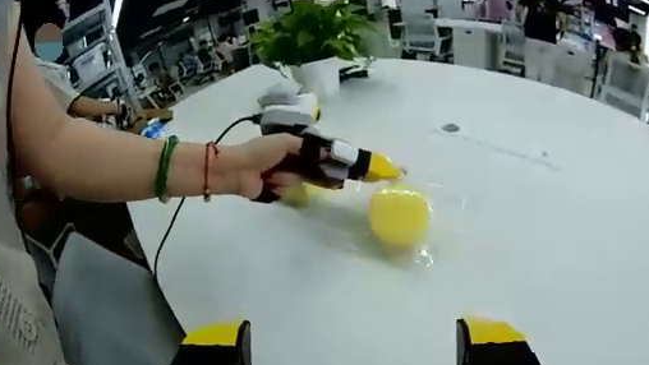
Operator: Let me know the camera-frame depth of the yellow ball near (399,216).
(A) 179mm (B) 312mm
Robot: (B) 312mm
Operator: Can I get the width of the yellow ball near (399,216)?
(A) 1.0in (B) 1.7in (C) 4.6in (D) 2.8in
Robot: (D) 2.8in
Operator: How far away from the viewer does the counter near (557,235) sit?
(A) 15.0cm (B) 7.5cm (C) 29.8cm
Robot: (C) 29.8cm
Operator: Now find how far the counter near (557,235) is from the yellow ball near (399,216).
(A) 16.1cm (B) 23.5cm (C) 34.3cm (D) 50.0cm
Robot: (B) 23.5cm
